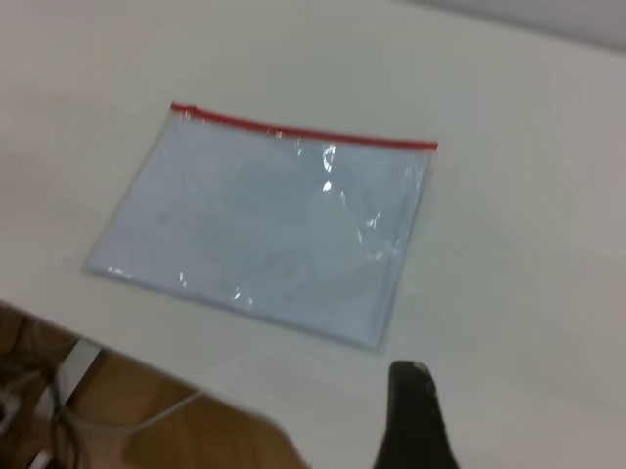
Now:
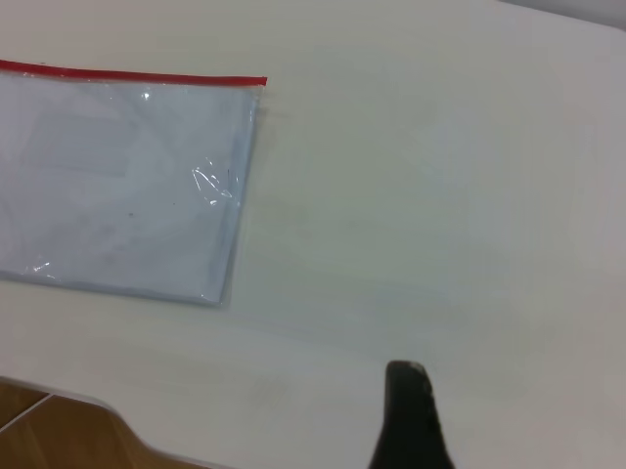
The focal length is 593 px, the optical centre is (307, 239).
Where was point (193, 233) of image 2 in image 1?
[359, 281]
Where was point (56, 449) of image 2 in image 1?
[200, 441]
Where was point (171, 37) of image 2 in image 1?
[355, 101]
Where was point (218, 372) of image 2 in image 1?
[371, 411]
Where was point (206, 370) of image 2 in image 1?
[361, 408]
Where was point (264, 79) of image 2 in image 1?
[435, 144]
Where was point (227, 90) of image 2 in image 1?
[400, 152]
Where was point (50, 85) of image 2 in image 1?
[252, 139]
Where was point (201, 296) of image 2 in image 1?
[362, 340]
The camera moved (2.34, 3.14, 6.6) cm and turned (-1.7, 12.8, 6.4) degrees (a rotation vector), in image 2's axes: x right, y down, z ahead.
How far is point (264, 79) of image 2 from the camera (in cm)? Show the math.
In image 1: (435, 144)
Lens distortion: small
With the camera's turn undone = (435, 144) rotated by (1.7, -12.8, -6.4) degrees = (289, 122)
Parallax in y = 122 - 79 = 43 px
Pixels from centre = 122 - 239 = -117 px
Depth = (focal length × move down - pixels from centre × move ahead) / parallax = (593 × 3.14 - (-117) × 6.6) / 43 = (1862.02 - (-772.2)) / 43 = 2634.22 / 43 = 61.3 cm
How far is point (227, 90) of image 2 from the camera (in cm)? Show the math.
In image 1: (400, 152)
Lens distortion: small
With the camera's turn undone = (400, 152) rotated by (1.7, -12.8, -6.4) degrees = (256, 132)
Parallax in y = 132 - 90 = 42 px
Pixels from centre = 132 - 239 = -107 px
Depth = (focal length × move down - pixels from centre × move ahead) / parallax = (593 × 3.14 - (-107) × 6.6) / 42 = (1862.02 - (-706.2)) / 42 = 2568.22 / 42 = 61.1 cm
